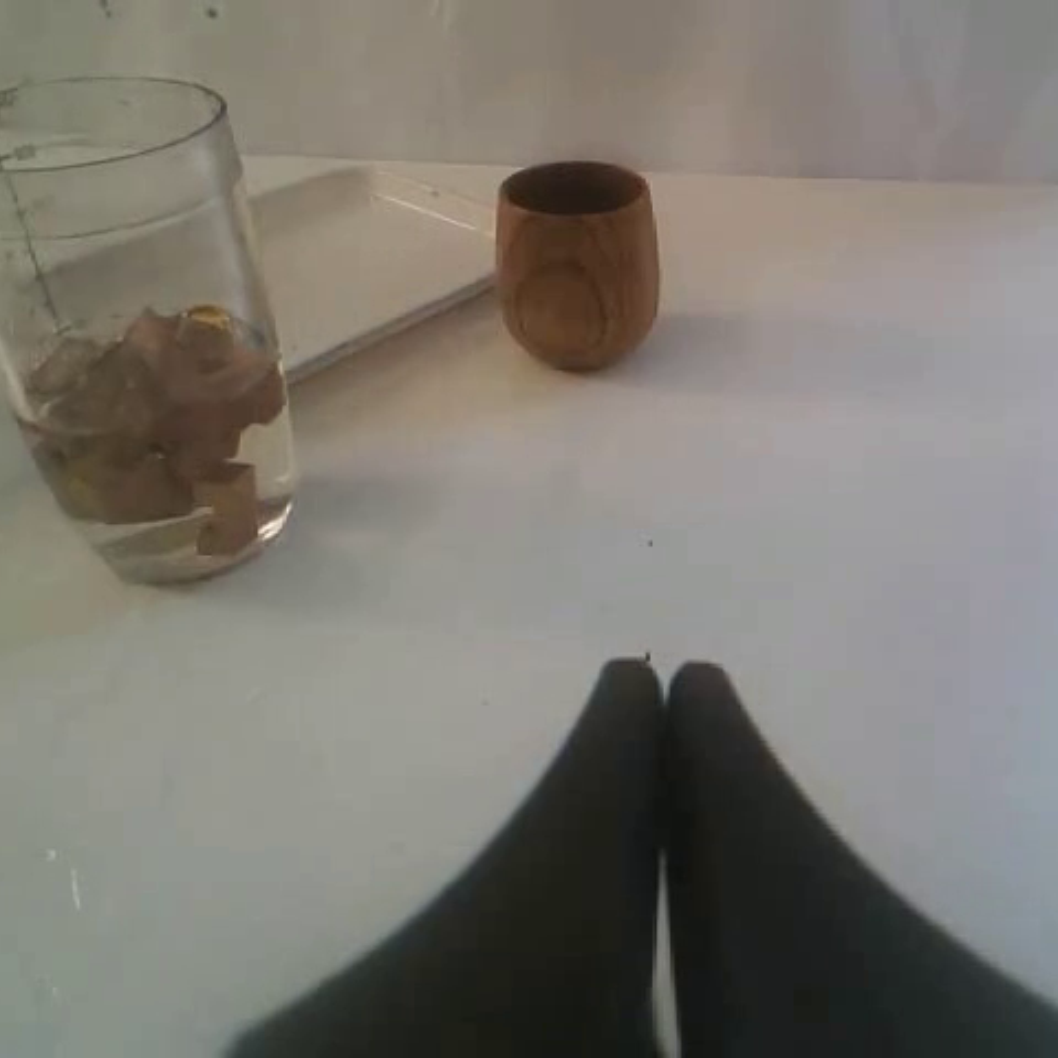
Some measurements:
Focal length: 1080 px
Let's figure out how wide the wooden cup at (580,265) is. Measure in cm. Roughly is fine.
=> Around 7 centimeters across.
